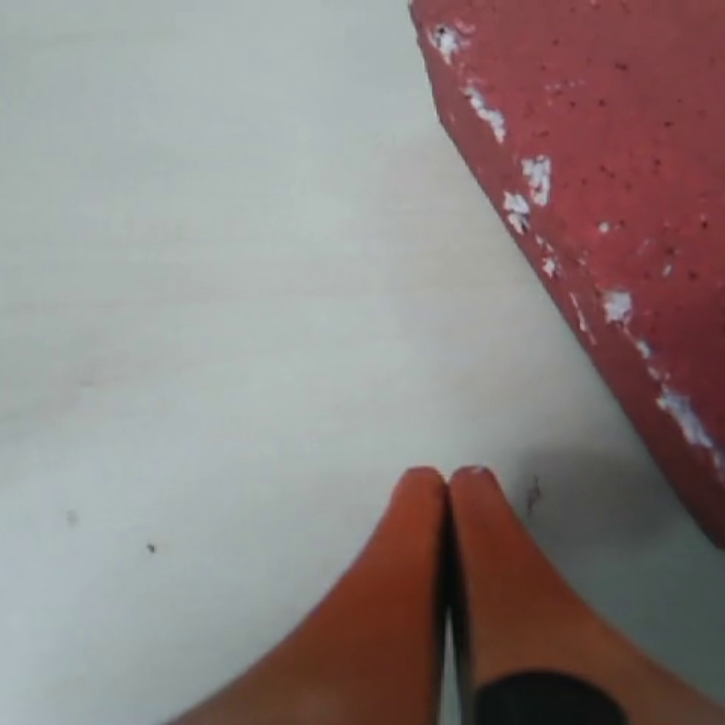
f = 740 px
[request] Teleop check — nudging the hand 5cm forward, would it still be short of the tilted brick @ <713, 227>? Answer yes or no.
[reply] no
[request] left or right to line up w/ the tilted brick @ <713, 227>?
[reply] right
